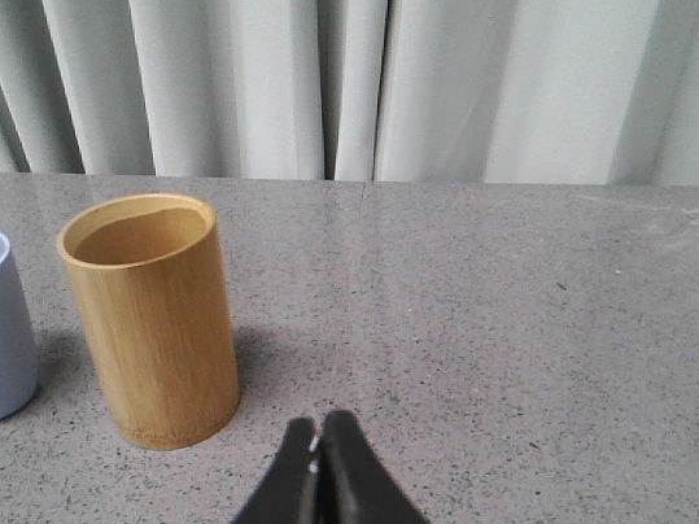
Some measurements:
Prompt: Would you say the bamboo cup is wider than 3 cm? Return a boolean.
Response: true

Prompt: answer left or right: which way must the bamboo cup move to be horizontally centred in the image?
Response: right

